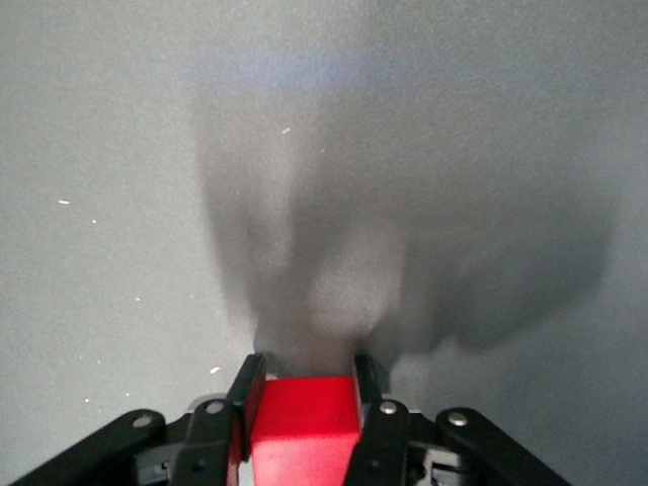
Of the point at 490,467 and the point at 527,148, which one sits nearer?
the point at 490,467

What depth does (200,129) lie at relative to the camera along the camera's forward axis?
0.426ft

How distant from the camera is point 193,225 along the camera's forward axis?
0.142m

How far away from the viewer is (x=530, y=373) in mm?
148

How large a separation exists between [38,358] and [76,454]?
102mm

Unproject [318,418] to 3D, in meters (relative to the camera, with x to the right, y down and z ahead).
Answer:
(-0.003, 0.059, 0.132)

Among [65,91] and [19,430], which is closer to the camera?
[65,91]

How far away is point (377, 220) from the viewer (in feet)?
0.439

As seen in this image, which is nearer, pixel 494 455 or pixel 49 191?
pixel 494 455

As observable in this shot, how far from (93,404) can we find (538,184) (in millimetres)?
205

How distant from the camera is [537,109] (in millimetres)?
117

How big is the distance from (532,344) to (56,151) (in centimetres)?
18.6

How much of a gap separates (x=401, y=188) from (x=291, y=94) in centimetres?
4.6

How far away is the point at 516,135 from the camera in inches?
4.71

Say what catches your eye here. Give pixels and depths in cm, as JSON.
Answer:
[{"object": "red cube", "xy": [303, 420], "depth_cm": 13.1}]

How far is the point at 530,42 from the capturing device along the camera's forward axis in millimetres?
111

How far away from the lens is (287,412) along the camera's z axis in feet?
0.442

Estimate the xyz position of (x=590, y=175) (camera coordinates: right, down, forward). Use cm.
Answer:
(8.2, -2.2, 12.1)
